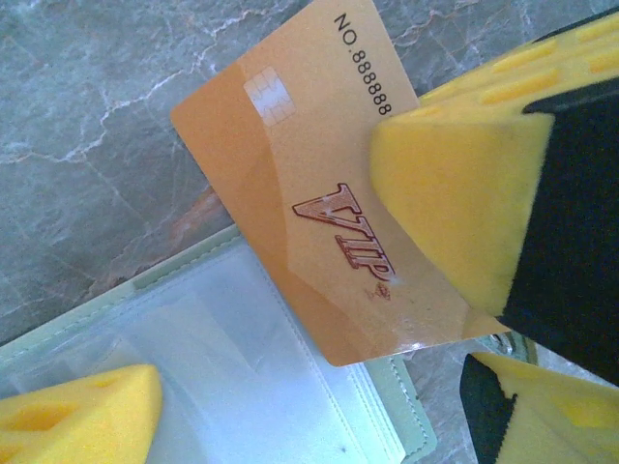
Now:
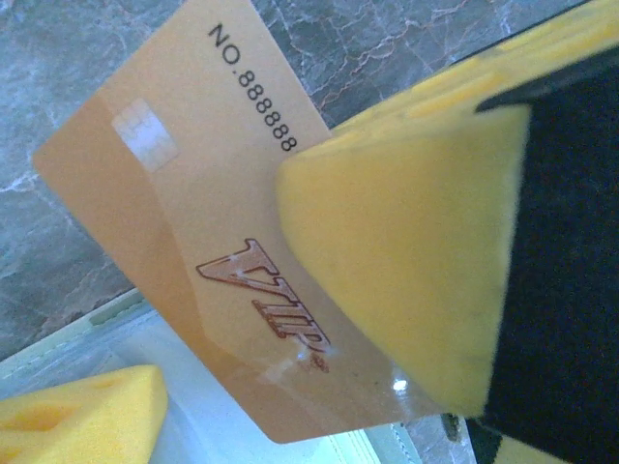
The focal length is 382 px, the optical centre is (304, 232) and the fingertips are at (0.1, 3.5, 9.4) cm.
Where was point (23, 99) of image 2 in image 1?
[79, 76]
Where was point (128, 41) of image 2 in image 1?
[173, 24]
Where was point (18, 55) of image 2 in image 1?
[76, 35]
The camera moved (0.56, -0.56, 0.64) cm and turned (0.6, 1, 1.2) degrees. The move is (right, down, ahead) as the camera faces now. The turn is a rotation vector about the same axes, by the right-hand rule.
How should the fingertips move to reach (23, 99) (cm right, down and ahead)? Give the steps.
Same point in image 1: (79, 76)
Lens distortion: small
Corrected for the turn = (79, 76) rotated by (-0.6, -1, -1.2) degrees = (68, 84)
Shift in x = 68 - 23 = 45 px
Pixels from centre = 68 - 304 = -236 px
Depth = (focal length * move right - pixels from centre * move ahead) / shift = (382 * 0.56 - (-236) * 0.64) / 45 = (213.92 - (-151.04)) / 45 = 364.96 / 45 = 8.1 cm
Right of the camera ~ -6.1 cm
Down from the camera ~ -2.9 cm
Offset = (right, down, depth) - fingertips = (-6.1, -2.9, 8.1) - (0.1, 3.5, 9.4) = (-6.2, -6.4, -1.3) cm
Between the fingers? no
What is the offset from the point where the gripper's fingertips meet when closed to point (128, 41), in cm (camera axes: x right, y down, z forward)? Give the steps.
Same point in image 1: (173, 24)
Lens distortion: small
Corrected for the turn = (173, 24) rotated by (-0.6, -1, -1.2) degrees = (162, 31)
Shift in x = 162 - 128 = 34 px
Pixels from centre = 162 - 304 = -142 px
Depth = (focal length * move right - pixels from centre * move ahead) / shift = (382 * 0.56 - (-142) * 0.64) / 34 = (213.92 - (-90.88)) / 34 = 304.8 / 34 = 9.0 cm
Right of the camera = (x - centre x) * depth / focal length = (128 - 304) * 9.0 / 382 = -4.1 cm
Down from the camera = (y - centre y) * depth / focal length = (41 - 232) * 9.0 / 382 = -4.5 cm
Offset = (right, down, depth) - fingertips = (-4.1, -4.5, 9.0) - (0.1, 3.5, 9.4) = (-4.2, -8.0, -0.4) cm
Between the fingers? no
